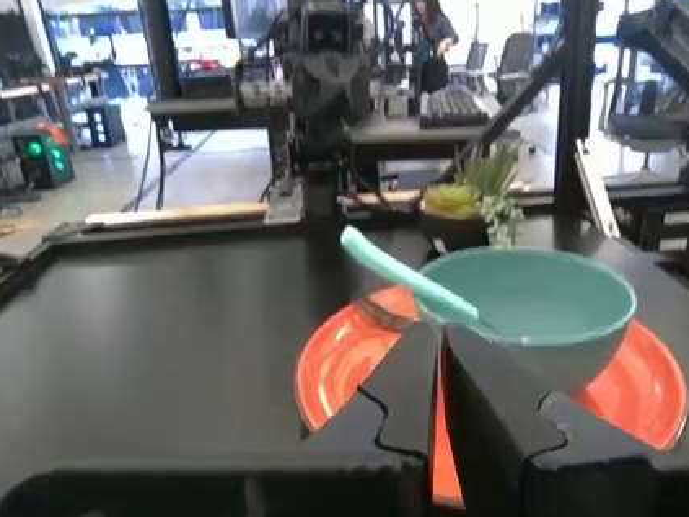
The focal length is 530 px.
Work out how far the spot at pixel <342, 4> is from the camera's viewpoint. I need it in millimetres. The estimated depth of the spot at pixel <342, 4> from the camera is 515 mm.
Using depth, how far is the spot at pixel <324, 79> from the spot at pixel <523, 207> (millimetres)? From the spot at pixel <324, 79> to the spot at pixel <523, 207> it is 403 mm.
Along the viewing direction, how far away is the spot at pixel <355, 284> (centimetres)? The spot at pixel <355, 284> appears at a camera distance of 57.0 cm.
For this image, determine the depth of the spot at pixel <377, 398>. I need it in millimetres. The distance between the lens and the spot at pixel <377, 398> is 71 mm.
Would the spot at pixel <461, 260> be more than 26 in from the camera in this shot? no
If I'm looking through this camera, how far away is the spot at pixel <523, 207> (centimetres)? The spot at pixel <523, 207> sits 75.1 cm from the camera.
